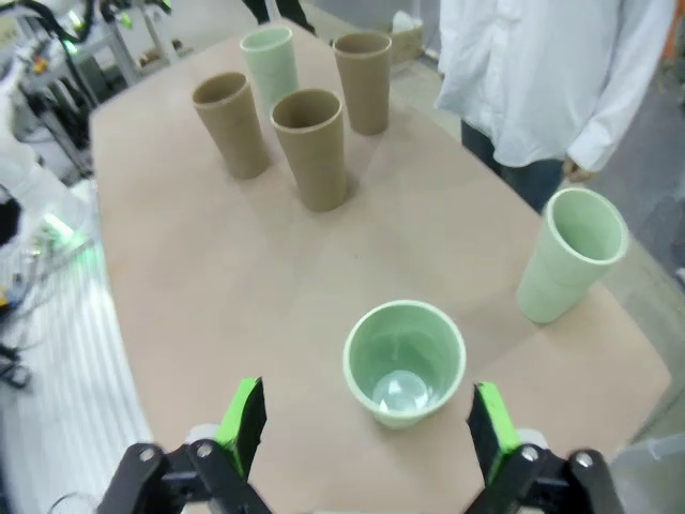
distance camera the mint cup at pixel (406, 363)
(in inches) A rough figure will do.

The camera is separated from the mint cup at pixel (406, 363) by 16 in.

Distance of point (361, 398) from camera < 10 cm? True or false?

False.

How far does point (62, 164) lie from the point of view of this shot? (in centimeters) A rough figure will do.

Seen from the camera, point (62, 164) lies at a depth of 203 cm.

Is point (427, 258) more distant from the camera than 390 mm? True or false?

True.

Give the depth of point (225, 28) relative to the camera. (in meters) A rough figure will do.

The camera is separated from point (225, 28) by 2.78 m.

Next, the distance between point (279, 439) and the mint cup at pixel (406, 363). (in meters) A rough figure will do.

distance from point (279, 439) to the mint cup at pixel (406, 363) is roughly 0.17 m

